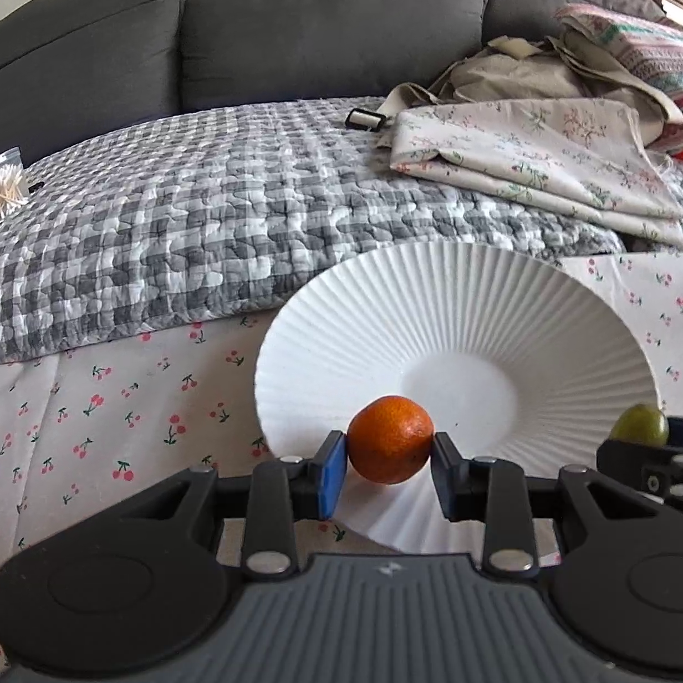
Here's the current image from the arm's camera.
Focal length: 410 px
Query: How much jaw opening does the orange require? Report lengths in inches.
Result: 1.3 in
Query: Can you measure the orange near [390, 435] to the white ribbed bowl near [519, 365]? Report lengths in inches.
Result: 5.4 in
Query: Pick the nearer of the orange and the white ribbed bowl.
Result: the orange
